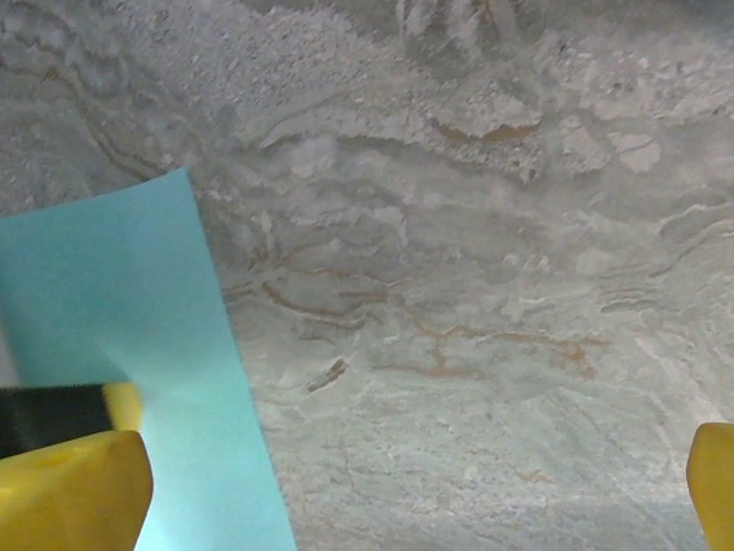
You're trying to reach the paper at pixel (130, 317). Move left or right?
=> Hmm, left.
How far forward of the tool tip is the paper at pixel (130, 317), along the tool axis?
=> The paper at pixel (130, 317) is 0.171 m ahead.
